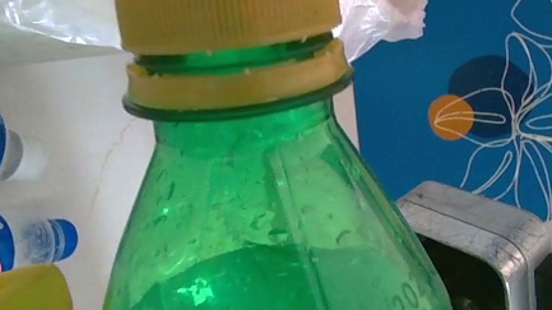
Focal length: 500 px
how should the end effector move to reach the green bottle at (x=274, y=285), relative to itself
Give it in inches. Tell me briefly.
Move 0.3 inches to the left, 0.5 inches up and 0.5 inches back.
